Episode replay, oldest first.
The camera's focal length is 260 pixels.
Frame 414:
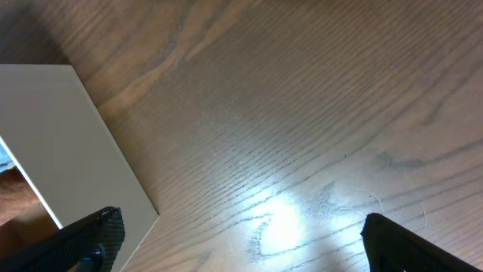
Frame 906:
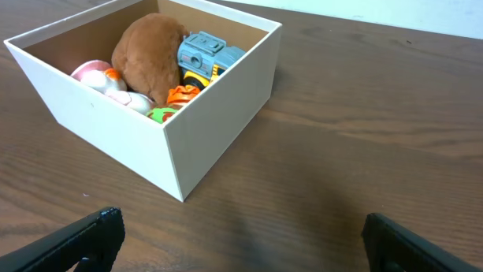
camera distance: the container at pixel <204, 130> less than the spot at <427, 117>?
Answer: Yes
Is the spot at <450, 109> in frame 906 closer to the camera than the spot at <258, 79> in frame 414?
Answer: No
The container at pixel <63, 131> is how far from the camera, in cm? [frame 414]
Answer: 20.8cm
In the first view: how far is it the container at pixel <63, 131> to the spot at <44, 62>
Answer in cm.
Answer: 9.9cm
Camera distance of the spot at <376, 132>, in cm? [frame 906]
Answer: 31.6cm
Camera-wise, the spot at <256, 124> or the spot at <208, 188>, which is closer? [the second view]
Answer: The spot at <208, 188>
